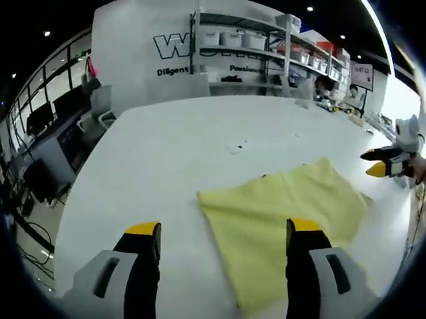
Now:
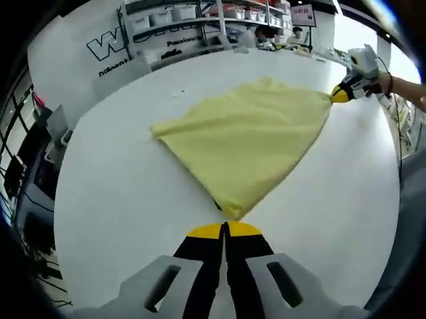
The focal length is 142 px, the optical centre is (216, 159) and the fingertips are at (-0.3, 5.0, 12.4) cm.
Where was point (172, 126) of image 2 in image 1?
[222, 204]
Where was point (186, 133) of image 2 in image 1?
[233, 217]
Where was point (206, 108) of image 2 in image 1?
[263, 191]
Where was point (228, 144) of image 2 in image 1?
[270, 253]
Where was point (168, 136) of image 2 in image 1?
[213, 213]
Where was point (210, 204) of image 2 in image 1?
[232, 301]
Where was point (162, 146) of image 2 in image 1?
[203, 219]
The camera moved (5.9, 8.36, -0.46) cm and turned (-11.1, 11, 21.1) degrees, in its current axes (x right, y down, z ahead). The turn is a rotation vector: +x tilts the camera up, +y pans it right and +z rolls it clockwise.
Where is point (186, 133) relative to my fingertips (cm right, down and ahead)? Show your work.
In image 1: (233, 217)
Lens distortion: too large to triangulate
Depth ≈ 21.6 cm
Right of the camera ≈ -4.8 cm
Down from the camera ≈ -4.1 cm
Offset = (right, down, depth) − fingertips = (-4.8, -4.1, 21.6) − (-0.3, 5.0, 12.4) = (-4.5, -9.1, 9.2) cm
Would closing now pinch that exact spot? no
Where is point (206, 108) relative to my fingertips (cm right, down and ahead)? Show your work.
In image 1: (263, 191)
Lens distortion: too large to triangulate
Depth ≈ 26.5 cm
Right of the camera ≈ -1.9 cm
Down from the camera ≈ -10.0 cm
Offset = (right, down, depth) − fingertips = (-1.9, -10.0, 26.5) − (-0.3, 5.0, 12.4) = (-1.6, -15.0, 14.1) cm
Would closing now pinch that exact spot? no
